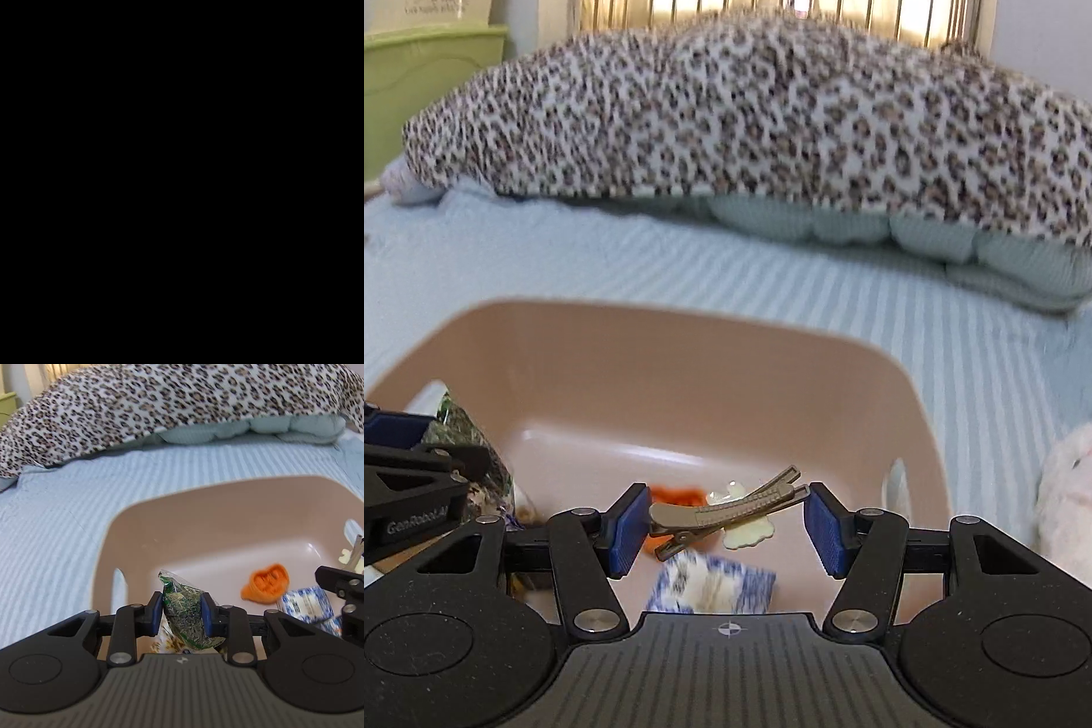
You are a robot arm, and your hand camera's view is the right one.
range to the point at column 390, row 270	51.4 centimeters
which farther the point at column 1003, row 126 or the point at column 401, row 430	The point at column 1003, row 126
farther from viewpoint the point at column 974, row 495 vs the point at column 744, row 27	The point at column 744, row 27
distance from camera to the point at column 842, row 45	51.4 centimeters
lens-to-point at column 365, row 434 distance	13.7 centimeters
